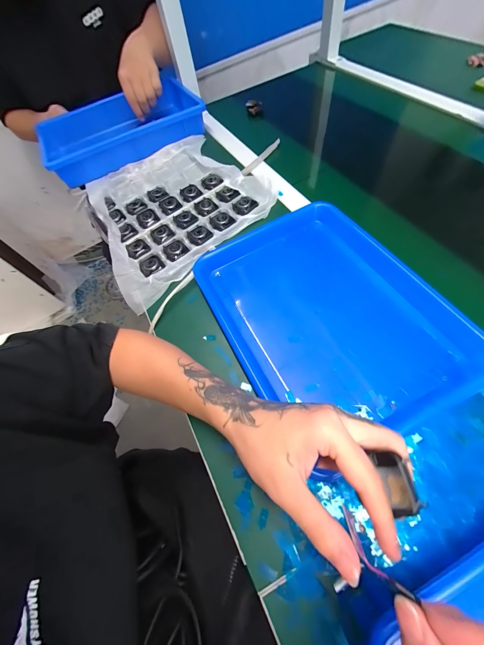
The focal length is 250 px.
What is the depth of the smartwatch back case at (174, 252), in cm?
43.4
